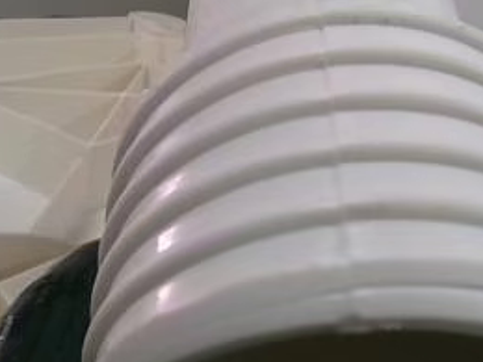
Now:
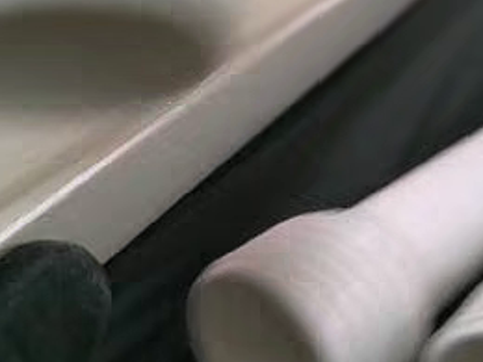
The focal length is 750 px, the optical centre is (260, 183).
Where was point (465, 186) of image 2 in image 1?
out of view
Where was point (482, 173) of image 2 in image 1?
out of view
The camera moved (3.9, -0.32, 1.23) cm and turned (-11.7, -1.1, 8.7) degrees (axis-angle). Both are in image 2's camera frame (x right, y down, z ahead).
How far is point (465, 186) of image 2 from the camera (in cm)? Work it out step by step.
In image 1: out of view, so can't triangulate
Estimated depth ≈ 19.6 cm
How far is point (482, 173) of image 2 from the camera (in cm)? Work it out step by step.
In image 1: out of view, so can't triangulate
Estimated depth ≈ 20.4 cm
